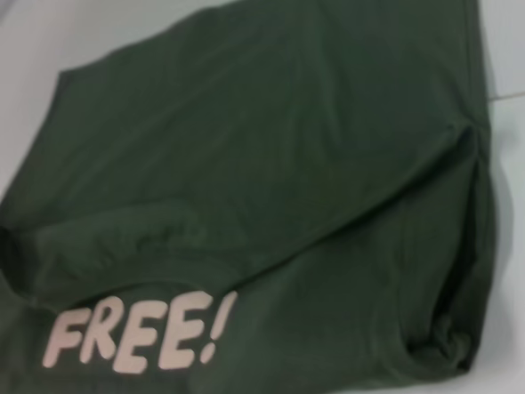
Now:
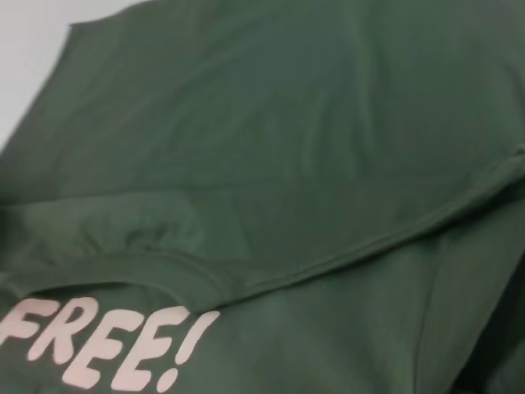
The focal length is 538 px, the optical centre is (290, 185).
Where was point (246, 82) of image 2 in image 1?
[206, 182]
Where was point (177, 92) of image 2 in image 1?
[142, 195]
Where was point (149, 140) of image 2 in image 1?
[120, 247]
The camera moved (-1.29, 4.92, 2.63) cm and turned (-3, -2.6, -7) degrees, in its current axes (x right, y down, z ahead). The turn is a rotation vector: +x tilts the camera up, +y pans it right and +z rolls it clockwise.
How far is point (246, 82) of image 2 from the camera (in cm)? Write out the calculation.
Same point in image 1: (206, 182)
Lens distortion: small
With the camera's turn undone = (206, 182) rotated by (3, 2.6, 7) degrees = (233, 145)
Shift in y = 145 − 82 = 63 px
Pixels from centre = 145 − 185 = -40 px
Depth = (focal length × move down − pixels from centre × move ahead) ÷ shift = (538 × 4.92 − (-40) × 2.63) ÷ 63 = (2646.96 − (-105.2)) ÷ 63 = 2752.16 ÷ 63 = 43.7 cm
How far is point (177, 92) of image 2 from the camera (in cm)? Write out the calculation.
Same point in image 1: (142, 195)
Lens distortion: small
With the camera's turn undone = (142, 195) rotated by (3, 2.6, 7) degrees = (169, 150)
Shift in y = 150 − 92 = 58 px
Pixels from centre = 150 − 185 = -35 px
Depth = (focal length × move down − pixels from centre × move ahead) ÷ shift = (538 × 4.92 − (-35) × 2.63) ÷ 58 = (2646.96 − (-92.05)) ÷ 58 = 2739.01 ÷ 58 = 47.2 cm
